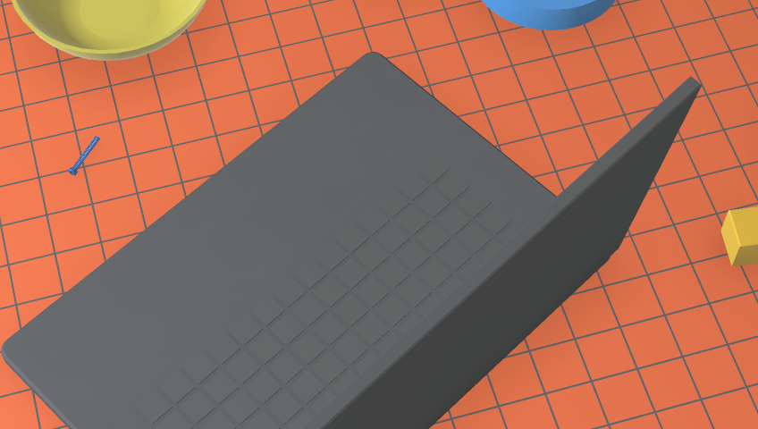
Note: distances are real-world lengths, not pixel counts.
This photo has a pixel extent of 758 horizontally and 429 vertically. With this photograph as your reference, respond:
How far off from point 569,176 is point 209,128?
0.25 metres

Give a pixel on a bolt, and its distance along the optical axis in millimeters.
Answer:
(83, 156), 1069 millimeters

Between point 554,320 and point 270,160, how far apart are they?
0.22 metres

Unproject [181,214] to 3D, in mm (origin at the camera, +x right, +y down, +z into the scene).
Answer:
(-131, 0, 1037)

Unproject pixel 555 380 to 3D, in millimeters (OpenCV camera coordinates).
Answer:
(112, 105, 989)

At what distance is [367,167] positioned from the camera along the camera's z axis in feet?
3.46

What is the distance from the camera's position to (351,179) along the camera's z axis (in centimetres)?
105.1

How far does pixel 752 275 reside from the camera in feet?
3.37

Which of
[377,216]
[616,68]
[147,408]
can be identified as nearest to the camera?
[147,408]

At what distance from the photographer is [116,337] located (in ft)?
3.25

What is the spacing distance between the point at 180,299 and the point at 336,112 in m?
0.18

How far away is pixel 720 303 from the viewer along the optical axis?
3.339 feet

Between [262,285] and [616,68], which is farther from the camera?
[616,68]

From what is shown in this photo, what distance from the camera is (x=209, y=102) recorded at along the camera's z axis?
1.10m

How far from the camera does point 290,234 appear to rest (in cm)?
102.9

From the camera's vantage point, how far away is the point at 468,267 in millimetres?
1016

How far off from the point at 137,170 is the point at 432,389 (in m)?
0.30

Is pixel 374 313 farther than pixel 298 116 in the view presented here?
No
